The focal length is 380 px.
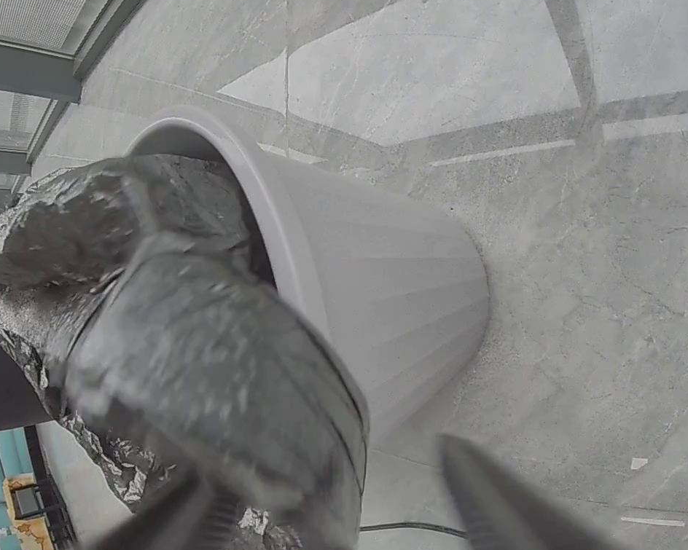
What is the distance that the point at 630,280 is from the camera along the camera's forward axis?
238 mm

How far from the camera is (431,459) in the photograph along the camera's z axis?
1.157 feet

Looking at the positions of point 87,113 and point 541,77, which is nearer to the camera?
point 541,77

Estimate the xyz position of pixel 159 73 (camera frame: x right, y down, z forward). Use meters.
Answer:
(-0.396, -0.425, 0.688)

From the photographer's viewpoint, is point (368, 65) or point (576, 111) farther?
point (368, 65)

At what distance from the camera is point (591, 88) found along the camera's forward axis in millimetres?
241

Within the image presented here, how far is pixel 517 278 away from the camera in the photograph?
29.3cm

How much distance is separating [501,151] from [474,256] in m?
0.096

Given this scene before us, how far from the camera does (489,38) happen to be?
0.939ft

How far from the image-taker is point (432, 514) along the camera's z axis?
0.353 metres

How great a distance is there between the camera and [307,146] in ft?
1.415

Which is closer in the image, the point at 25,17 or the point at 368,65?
the point at 368,65

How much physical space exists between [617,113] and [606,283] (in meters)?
0.130

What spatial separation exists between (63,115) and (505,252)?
1854 millimetres

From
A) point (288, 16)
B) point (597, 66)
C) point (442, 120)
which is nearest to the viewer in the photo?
point (597, 66)

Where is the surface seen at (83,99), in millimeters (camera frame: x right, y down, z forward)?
(-957, -626, 1113)

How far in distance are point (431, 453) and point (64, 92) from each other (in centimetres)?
160.2

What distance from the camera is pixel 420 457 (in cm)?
36.0

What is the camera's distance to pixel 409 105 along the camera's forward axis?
34.3cm

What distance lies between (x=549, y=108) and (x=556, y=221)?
9.2 centimetres

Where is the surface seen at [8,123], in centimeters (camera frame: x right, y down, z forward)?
(-183.0, -78.8, 151.2)

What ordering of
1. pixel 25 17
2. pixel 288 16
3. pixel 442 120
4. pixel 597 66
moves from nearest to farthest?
pixel 597 66
pixel 442 120
pixel 288 16
pixel 25 17

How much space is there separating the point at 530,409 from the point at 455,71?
30.6 centimetres
